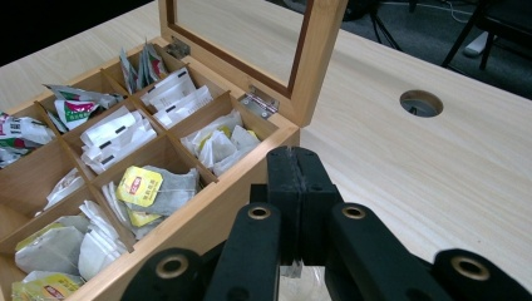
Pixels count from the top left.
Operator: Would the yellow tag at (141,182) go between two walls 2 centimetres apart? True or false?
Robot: False
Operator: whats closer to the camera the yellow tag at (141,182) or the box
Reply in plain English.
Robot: Comparing the yellow tag at (141,182) with the box, the nearer to the camera is the yellow tag.
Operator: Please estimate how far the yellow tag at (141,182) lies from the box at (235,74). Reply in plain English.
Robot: In the real scene, the yellow tag at (141,182) and the box at (235,74) are separated by 12.9 centimetres, point to point.
